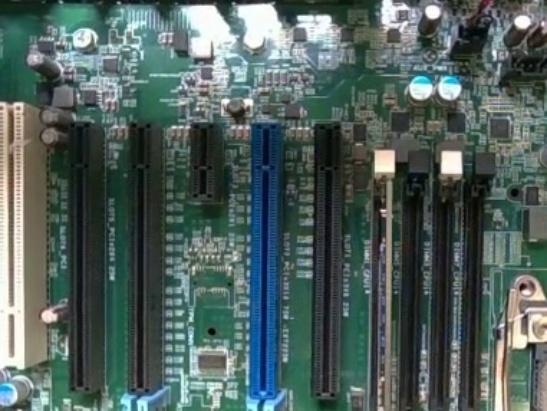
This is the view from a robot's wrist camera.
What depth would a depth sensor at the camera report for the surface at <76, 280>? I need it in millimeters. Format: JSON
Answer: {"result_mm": 194}
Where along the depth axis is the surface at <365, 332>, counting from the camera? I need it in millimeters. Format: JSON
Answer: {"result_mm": 188}
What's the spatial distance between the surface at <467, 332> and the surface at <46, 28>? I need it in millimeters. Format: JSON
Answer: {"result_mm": 178}
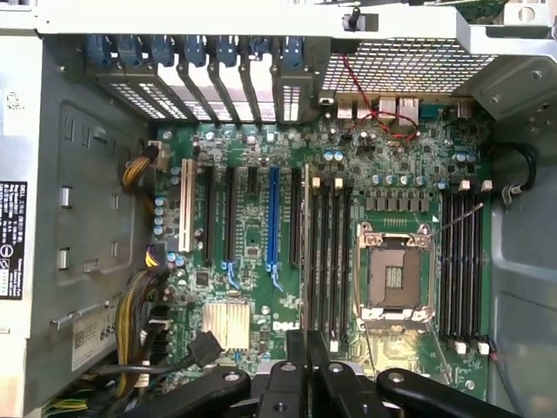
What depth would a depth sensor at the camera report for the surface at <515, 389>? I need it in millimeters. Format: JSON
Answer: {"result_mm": 285}
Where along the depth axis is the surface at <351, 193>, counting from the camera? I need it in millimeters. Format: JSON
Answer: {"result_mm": 320}
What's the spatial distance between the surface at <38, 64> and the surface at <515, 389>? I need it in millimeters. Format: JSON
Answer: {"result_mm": 416}
